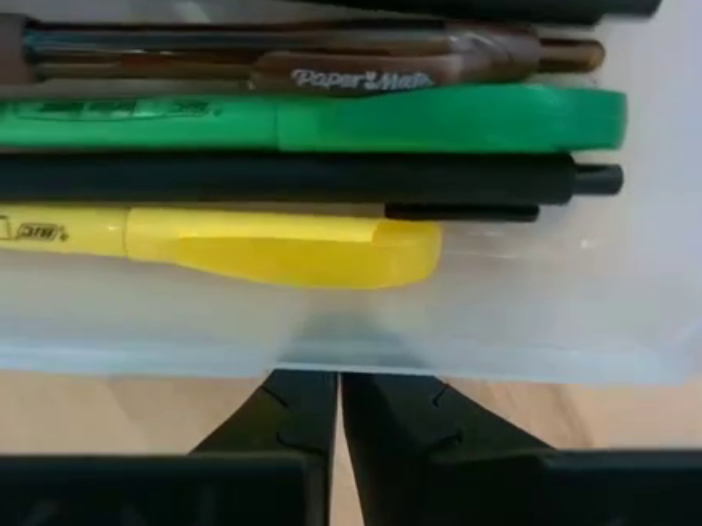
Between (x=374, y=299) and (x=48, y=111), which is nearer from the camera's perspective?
(x=48, y=111)

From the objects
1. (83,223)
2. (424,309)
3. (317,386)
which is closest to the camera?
(317,386)

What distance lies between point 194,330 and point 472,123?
0.08 meters

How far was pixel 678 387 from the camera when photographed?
0.12 metres

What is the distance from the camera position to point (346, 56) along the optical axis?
3.41 inches

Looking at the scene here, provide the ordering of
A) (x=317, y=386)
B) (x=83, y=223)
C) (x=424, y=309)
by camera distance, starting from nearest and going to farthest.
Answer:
(x=317, y=386) → (x=83, y=223) → (x=424, y=309)

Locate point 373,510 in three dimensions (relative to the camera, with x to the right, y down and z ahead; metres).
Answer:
(0.003, 0.039, 0.083)

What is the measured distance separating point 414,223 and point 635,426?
7.7 centimetres

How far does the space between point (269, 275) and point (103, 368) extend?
5.8 centimetres

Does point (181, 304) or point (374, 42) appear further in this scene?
point (181, 304)

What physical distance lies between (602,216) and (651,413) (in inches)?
1.97

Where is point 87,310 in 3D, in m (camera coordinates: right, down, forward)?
(-0.063, 0.012, 0.119)

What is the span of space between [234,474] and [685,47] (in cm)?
11.2

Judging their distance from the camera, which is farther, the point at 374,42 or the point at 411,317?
the point at 411,317

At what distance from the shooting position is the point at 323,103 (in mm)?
90

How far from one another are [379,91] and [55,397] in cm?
11.0

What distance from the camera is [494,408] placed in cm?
13.0

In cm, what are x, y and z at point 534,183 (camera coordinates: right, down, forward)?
(3.2, -1.4, 9.6)

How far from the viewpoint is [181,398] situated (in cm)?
12.8

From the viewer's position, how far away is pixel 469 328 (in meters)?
0.12

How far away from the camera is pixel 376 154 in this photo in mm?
94

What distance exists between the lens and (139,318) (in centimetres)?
12.0

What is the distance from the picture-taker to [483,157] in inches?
3.73
